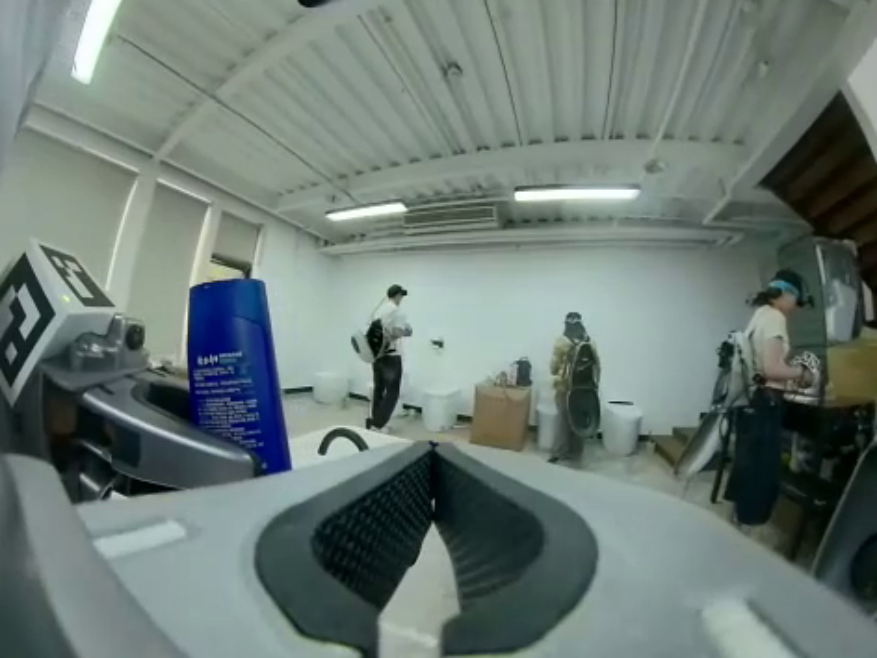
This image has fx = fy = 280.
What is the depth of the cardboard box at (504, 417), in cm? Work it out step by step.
Physical size ≈ 56.7 cm
Endpoints: (472, 414), (526, 420)
Size in pixels = sqrt((526 - 472)^2 + (420 - 414)^2) = 54 px
Distance = focal length * physical size / size in pixels = 280 * 56.7 / 54 = 294.0 cm
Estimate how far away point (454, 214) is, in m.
3.390
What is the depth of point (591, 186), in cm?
222.0
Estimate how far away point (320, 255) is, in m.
4.752
